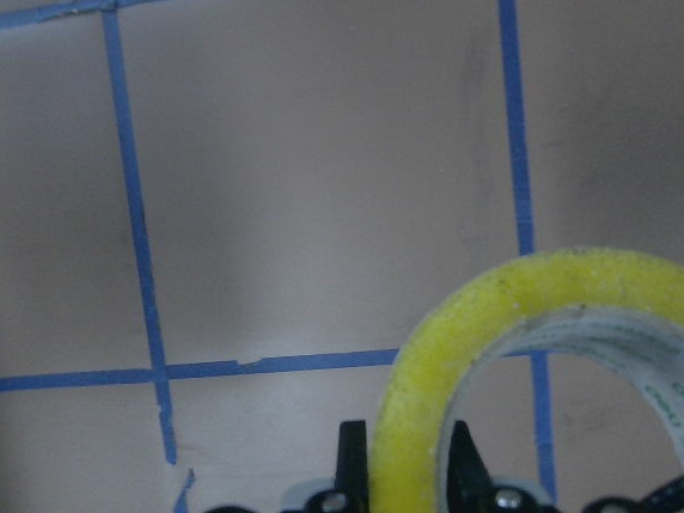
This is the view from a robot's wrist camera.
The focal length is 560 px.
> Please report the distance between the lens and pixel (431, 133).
0.331 m
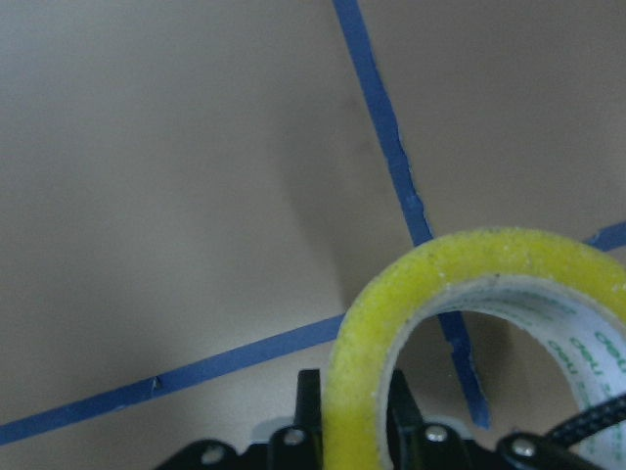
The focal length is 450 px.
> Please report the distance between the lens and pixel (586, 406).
0.172 m
